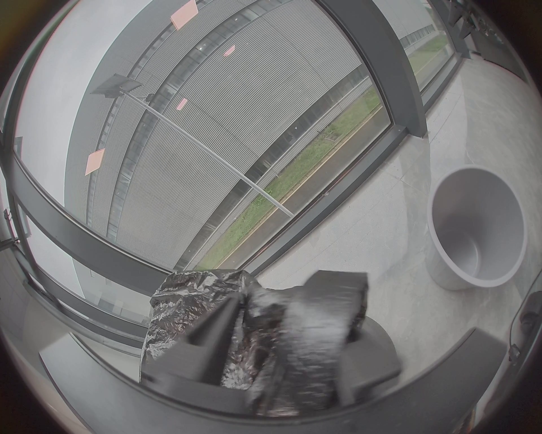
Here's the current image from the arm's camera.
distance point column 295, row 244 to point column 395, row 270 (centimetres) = 42.9
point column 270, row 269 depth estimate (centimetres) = 72.4
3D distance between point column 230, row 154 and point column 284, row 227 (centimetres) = 41.9
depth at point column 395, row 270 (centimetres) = 34.8
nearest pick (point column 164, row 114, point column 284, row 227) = point column 164, row 114
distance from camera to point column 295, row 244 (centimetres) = 68.9
